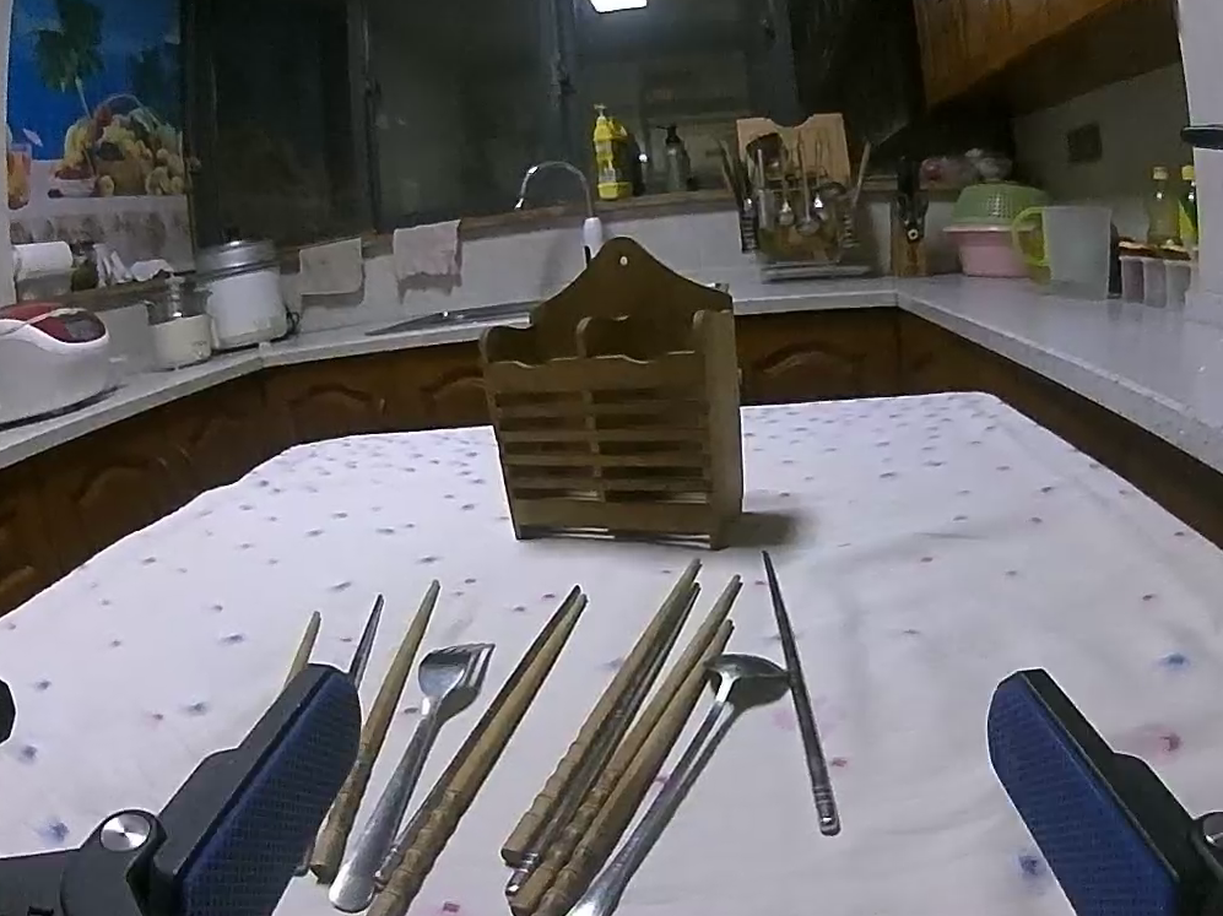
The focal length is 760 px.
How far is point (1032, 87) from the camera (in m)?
1.473
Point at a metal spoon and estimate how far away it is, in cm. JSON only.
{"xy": [665, 806], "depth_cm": 23.3}
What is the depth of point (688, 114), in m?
2.028
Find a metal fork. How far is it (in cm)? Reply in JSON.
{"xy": [393, 801], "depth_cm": 23.9}
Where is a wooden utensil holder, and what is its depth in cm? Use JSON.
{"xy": [615, 422], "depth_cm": 44.6}
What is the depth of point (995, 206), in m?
1.671
